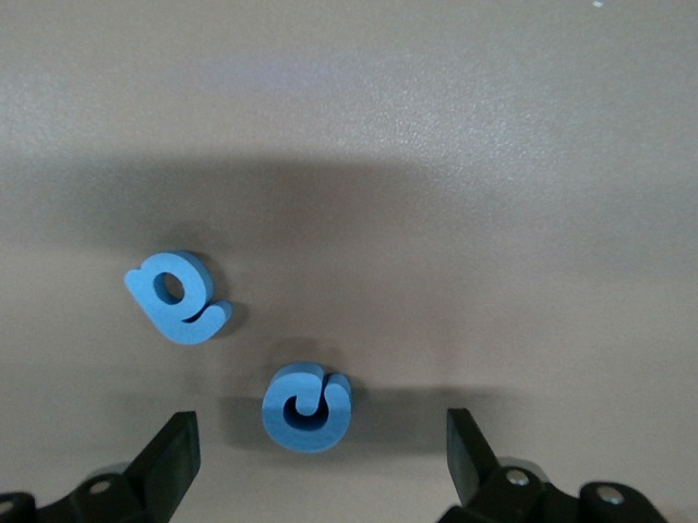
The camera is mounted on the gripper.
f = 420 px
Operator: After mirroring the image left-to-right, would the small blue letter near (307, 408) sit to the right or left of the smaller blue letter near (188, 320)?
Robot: left
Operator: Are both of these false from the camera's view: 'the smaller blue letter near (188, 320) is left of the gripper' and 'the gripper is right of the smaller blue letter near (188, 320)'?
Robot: no
